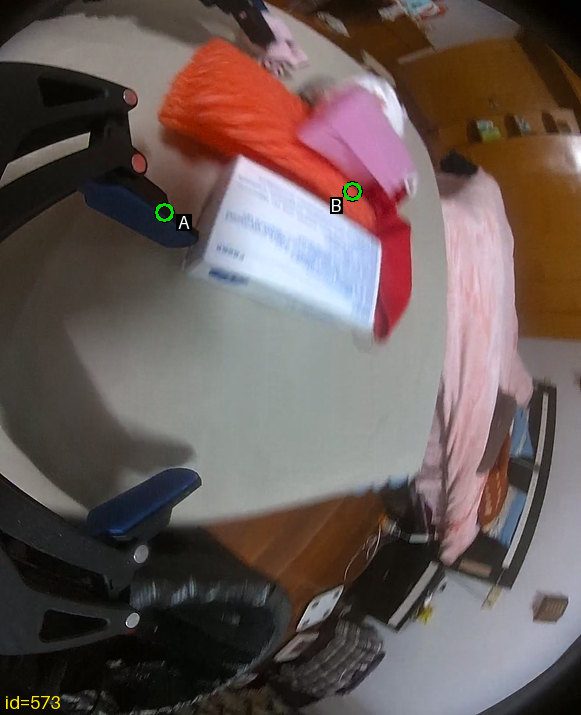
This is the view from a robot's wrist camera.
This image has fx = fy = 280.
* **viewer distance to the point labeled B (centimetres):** 13.2
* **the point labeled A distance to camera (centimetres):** 7.8
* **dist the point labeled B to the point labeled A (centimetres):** 10.8
